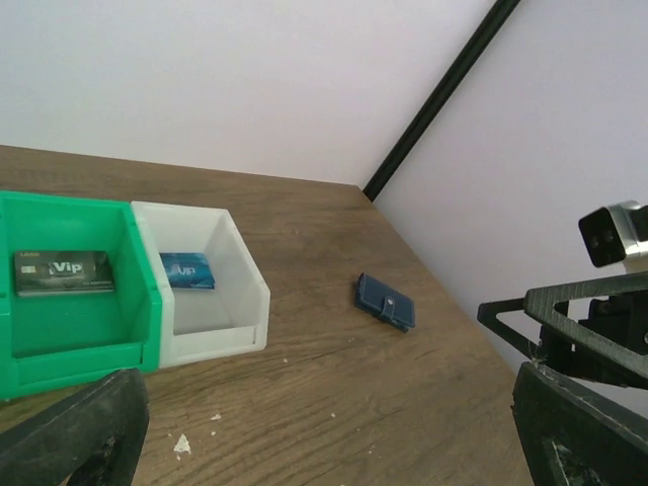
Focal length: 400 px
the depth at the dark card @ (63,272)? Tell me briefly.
That's 0.410 m.
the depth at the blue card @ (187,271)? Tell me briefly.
That's 0.502 m.
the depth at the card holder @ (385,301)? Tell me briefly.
That's 0.652 m.
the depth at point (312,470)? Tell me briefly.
That's 0.404 m.
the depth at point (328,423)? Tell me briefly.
That's 0.455 m.
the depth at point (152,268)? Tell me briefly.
That's 0.385 m.
